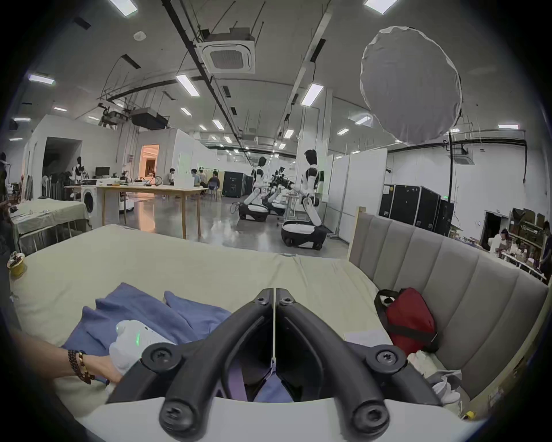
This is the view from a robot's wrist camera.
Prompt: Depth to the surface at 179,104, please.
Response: 19.4 feet

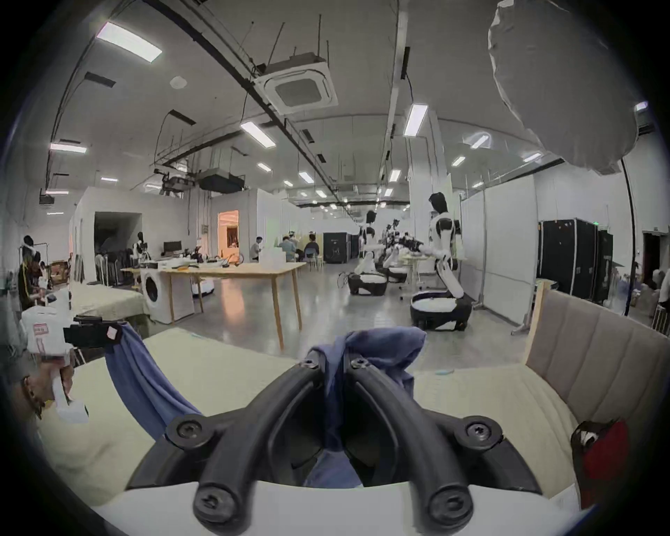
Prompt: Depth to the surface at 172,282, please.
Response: 6.6 feet

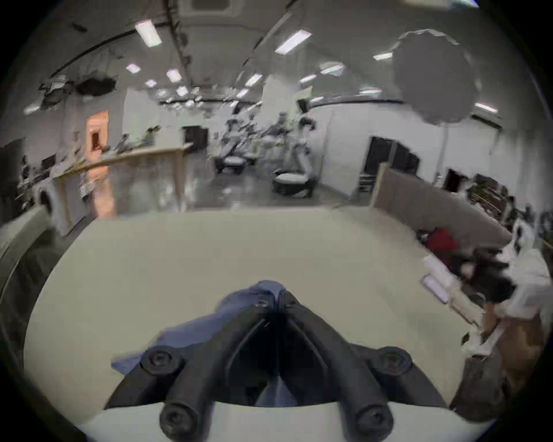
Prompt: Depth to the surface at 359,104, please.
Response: 7.1 feet

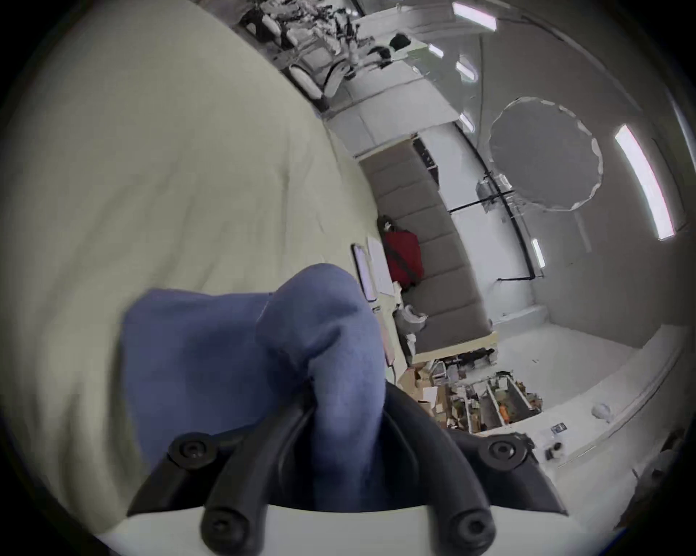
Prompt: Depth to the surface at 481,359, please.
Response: 17.2 feet

